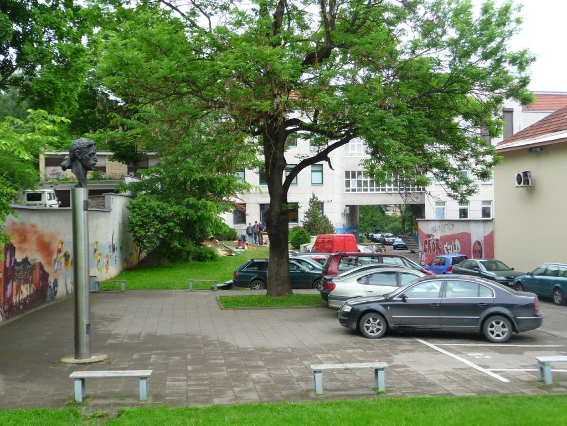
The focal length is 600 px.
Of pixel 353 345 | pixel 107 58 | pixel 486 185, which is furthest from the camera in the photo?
pixel 486 185

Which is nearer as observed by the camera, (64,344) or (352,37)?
(64,344)

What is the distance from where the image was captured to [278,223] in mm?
19938

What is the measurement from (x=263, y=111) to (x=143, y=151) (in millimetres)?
14216

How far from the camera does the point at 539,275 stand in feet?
71.5

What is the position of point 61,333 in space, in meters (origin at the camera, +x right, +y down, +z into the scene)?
(-5.38, 2.90, 14.56)

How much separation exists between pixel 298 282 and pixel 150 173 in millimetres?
12821

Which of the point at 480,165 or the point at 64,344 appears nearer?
the point at 64,344

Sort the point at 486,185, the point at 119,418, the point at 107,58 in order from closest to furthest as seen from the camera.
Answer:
the point at 119,418 → the point at 107,58 → the point at 486,185

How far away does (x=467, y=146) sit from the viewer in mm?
18547

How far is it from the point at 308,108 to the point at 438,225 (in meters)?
24.0

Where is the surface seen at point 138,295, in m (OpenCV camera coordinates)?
(-5.68, 3.21, 23.52)

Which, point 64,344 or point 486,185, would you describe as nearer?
point 64,344

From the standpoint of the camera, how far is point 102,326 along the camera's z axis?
15.5 meters

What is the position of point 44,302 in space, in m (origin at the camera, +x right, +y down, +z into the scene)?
(-7.96, 2.95, 20.02)

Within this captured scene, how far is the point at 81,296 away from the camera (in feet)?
36.3

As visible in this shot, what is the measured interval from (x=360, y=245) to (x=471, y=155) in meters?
18.0

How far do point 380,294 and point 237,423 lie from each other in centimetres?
957

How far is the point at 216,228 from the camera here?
34.5 meters

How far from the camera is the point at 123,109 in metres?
17.5

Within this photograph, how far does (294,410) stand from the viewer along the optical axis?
7543 millimetres

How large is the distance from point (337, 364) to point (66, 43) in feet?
55.0

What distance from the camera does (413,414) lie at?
24.0 ft
